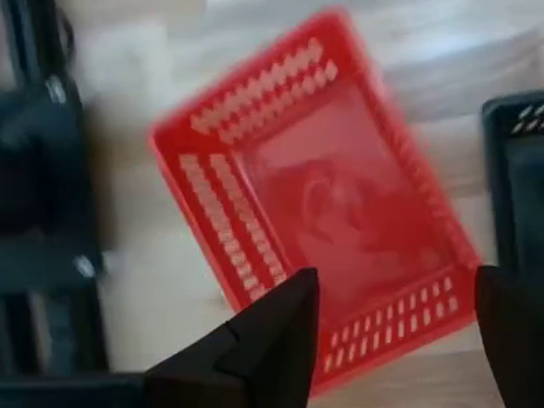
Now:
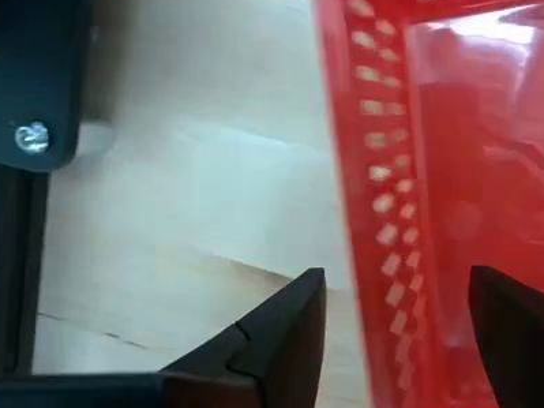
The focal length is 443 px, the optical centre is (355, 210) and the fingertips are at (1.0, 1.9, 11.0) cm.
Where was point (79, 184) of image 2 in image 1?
[114, 288]
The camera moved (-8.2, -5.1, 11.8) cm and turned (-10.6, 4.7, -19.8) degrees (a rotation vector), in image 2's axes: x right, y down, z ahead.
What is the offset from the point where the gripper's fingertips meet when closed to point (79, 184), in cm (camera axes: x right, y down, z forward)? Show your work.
Same point in image 1: (114, 288)
Lens distortion: small
With the camera's turn undone = (114, 288) rotated by (10.6, -4.7, 19.8) degrees = (66, 112)
Disparity in y = 112 − 184 = -72 px
Pixels from centre = 112 − 210 = -98 px
Depth = (focal length × move down − pixels from centre × move ahead) / disparity = (443 × (-5.1) − (-98) × 11.8) / (-72) = (-2259.3 − (-1156.4)) / (-72) = -1102.9 / (-72) = 15.3 cm
Right of the camera = (x − centre x) × depth / focal length = (79 − 355) × 15.3 / 443 = -9.5 cm
Down from the camera = (y − centre y) × depth / focal length = (184 − 210) × 15.3 / 443 = -0.9 cm
From the fingertips = (right, down, depth) − fingertips = (-9.5, -0.9, 15.3) − (1.0, 1.9, 11.0) = (-10.5, -2.8, 4.3) cm
Is that point where the fingertips would close? no
